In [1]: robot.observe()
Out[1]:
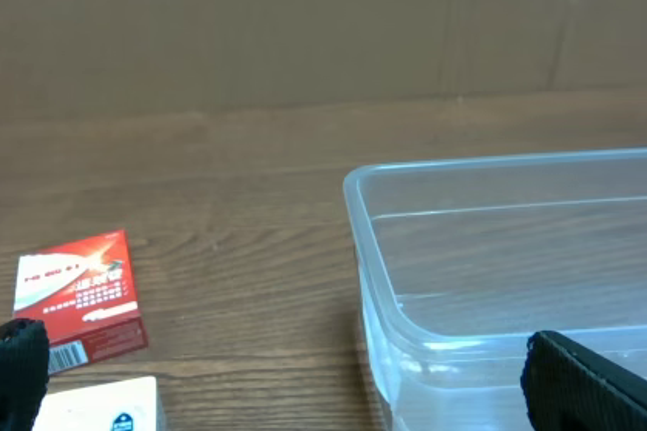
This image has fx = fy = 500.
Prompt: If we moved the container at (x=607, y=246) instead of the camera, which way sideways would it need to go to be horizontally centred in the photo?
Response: Left

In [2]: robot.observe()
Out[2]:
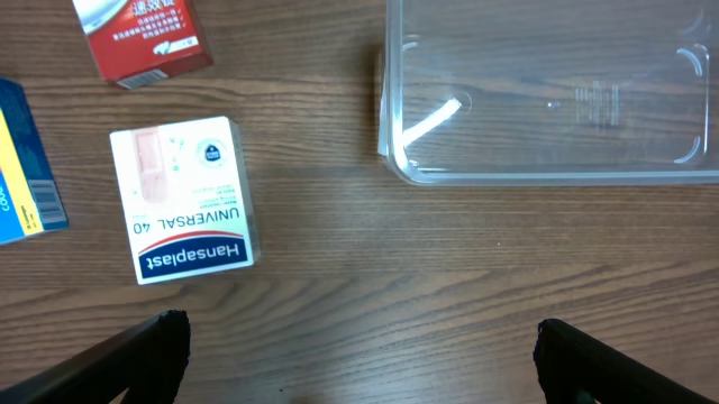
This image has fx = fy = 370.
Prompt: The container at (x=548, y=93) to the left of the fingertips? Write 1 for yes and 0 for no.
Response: 0

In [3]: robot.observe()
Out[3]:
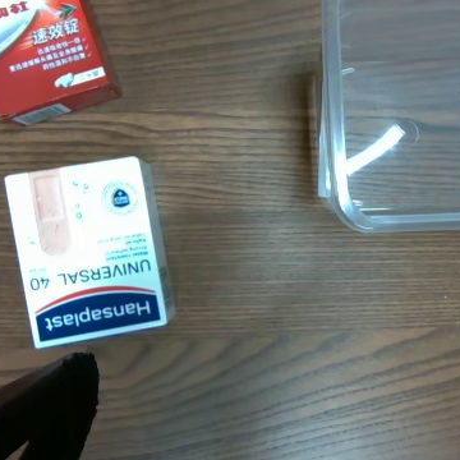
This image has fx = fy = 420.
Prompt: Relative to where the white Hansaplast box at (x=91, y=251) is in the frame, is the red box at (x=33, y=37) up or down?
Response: Up

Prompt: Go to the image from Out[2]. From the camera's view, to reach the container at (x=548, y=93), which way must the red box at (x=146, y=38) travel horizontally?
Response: Right

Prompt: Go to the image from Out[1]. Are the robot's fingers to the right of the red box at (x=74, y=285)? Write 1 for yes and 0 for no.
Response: 1

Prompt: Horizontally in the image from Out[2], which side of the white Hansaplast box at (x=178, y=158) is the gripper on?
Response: Right

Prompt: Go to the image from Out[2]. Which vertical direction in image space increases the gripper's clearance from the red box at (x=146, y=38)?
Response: Down

